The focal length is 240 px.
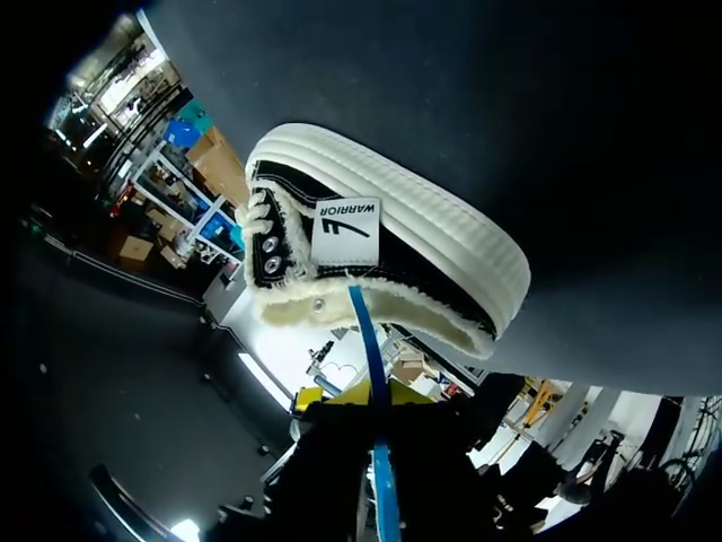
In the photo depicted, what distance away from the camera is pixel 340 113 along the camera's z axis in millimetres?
107

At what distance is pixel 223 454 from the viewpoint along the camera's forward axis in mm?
1987

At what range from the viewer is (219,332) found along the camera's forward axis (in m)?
3.247

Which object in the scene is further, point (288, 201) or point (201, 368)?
point (201, 368)

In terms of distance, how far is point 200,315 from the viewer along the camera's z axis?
3.178 m

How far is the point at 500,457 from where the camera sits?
2.195m

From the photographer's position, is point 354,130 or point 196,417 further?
point 196,417

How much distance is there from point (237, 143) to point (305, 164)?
13.25 inches

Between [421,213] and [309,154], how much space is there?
0.081 metres

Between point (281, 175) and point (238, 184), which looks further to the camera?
point (238, 184)

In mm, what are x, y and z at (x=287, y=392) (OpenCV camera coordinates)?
(-1394, 1642, 3294)

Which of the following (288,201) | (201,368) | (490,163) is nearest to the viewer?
(490,163)

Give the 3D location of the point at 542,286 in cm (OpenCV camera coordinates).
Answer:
(9.2, -0.1, 10.8)

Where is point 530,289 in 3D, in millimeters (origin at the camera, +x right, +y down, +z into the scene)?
(91, 1, 118)

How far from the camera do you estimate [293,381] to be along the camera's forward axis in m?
3.307

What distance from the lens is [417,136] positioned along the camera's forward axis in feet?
0.294

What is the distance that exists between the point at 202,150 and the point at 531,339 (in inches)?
39.33

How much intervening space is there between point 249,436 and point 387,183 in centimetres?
385.2

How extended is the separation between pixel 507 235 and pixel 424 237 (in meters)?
0.042

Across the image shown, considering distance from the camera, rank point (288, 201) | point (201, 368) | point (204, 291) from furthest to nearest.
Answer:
1. point (204, 291)
2. point (201, 368)
3. point (288, 201)

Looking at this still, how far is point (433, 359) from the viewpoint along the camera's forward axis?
1.358 metres

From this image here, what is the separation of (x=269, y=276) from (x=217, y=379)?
4044 millimetres

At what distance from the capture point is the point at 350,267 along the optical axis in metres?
0.112
